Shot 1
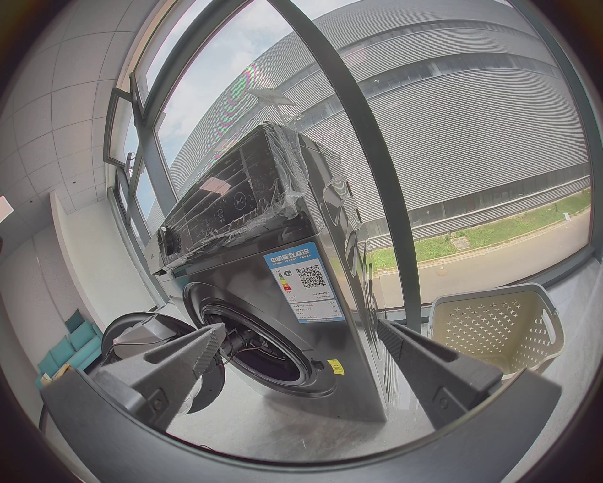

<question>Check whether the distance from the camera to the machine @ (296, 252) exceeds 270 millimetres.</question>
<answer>no</answer>
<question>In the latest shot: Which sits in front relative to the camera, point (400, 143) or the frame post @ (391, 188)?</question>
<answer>the frame post @ (391, 188)</answer>
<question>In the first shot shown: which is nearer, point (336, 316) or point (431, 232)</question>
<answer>point (336, 316)</answer>
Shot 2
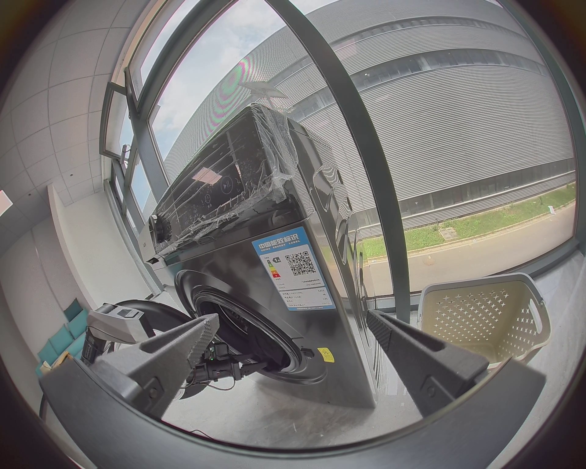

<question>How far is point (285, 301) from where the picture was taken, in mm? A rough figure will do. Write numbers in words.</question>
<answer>two hundred six millimetres</answer>
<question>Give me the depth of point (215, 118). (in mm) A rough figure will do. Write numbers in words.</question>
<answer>seven hundred forty-two millimetres</answer>
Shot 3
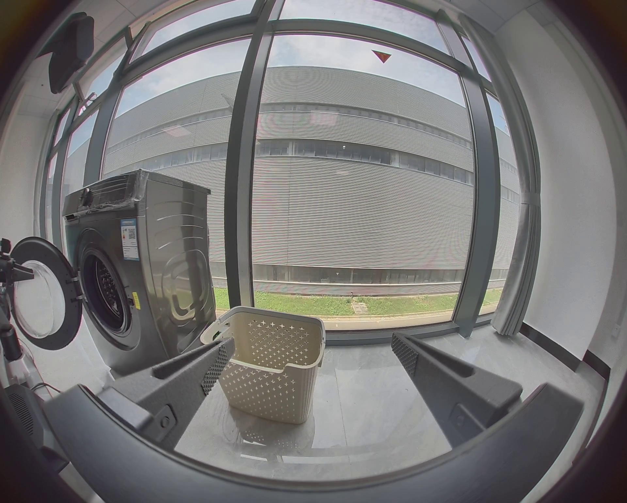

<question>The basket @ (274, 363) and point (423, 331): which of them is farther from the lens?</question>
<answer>point (423, 331)</answer>
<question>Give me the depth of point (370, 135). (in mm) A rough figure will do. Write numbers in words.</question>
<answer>seven hundred seventy-three millimetres</answer>
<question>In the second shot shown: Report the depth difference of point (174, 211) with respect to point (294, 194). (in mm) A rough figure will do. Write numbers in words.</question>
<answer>seventy-six millimetres</answer>
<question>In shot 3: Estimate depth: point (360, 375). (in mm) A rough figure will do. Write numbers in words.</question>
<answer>six hundred ninety-nine millimetres</answer>
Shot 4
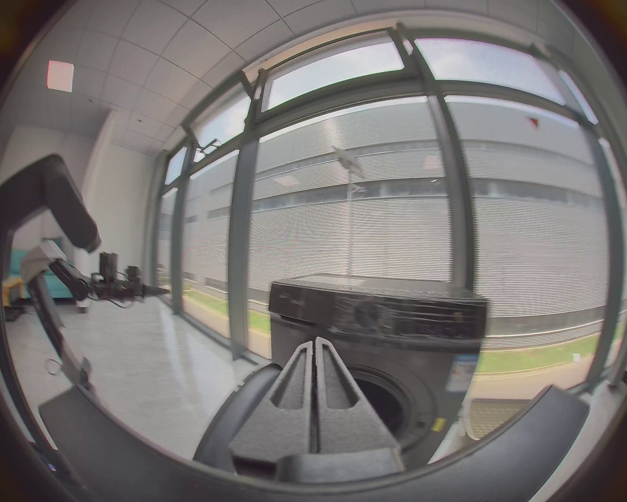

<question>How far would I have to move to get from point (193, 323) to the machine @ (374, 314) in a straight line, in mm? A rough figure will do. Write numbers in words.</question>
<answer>two thousand one hundred sixty-four millimetres</answer>
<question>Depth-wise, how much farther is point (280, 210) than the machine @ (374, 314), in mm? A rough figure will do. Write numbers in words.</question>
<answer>eight hundred seventy-eight millimetres</answer>
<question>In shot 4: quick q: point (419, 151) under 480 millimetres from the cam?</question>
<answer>no</answer>
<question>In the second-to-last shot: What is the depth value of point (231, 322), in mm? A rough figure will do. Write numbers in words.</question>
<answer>six hundred seven millimetres</answer>
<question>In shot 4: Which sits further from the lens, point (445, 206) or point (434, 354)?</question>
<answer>point (445, 206)</answer>
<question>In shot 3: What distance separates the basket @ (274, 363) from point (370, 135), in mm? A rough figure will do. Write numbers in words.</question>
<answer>one thousand two hundred nineteen millimetres</answer>
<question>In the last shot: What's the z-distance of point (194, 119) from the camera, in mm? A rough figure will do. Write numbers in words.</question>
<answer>one thousand eight hundred ten millimetres</answer>
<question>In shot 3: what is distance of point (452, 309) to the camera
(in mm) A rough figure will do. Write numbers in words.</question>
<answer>one thousand thirteen millimetres</answer>
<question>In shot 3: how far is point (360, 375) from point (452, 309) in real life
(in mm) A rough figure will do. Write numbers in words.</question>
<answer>eight hundred eighty-six millimetres</answer>
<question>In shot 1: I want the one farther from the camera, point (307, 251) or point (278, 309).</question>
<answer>point (278, 309)</answer>
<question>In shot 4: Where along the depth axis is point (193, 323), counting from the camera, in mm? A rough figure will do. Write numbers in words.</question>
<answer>one thousand seven hundred three millimetres</answer>
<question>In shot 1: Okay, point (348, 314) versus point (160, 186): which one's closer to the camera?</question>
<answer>point (348, 314)</answer>
